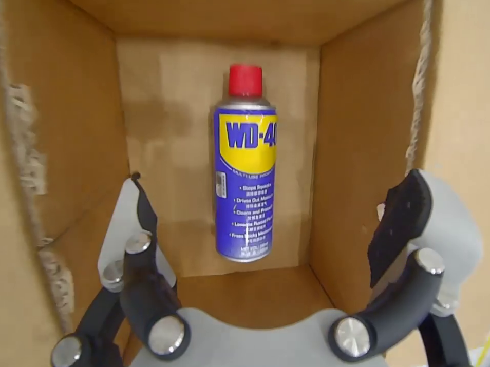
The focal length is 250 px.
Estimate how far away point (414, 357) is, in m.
0.207
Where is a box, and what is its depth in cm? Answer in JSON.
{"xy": [99, 29], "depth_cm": 20.1}
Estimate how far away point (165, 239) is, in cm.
29.7
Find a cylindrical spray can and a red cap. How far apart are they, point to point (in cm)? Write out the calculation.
Cylindrical spray can: at (245, 120), depth ≈ 21.4 cm
Red cap: at (245, 79), depth ≈ 21.9 cm
Offset across the image ≈ 3.8 cm
Depth offset = 21.9 - 21.4 = 0.5 cm
Distance = sqrt(offset across the image^2 + depth offset^2) = sqrt(3.8^2 + 0.5^2) = 3.8 cm
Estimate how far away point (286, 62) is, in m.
0.274
